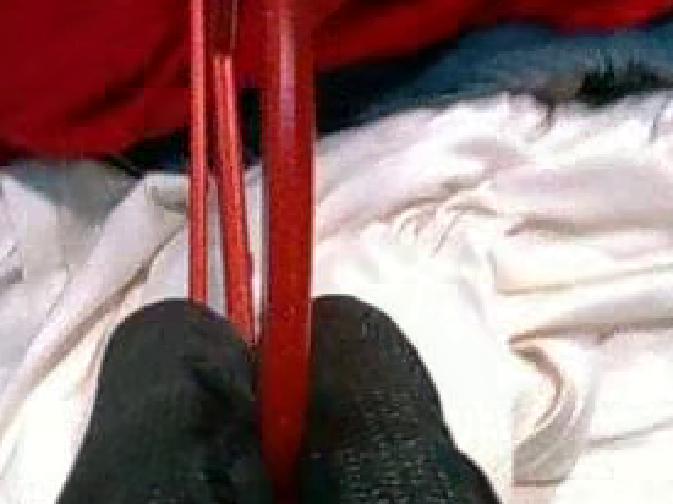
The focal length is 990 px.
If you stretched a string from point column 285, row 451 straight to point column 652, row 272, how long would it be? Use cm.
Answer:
21.6 cm
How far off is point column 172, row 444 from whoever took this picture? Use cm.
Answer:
6.5 cm
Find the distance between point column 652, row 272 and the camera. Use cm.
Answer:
26.9 cm
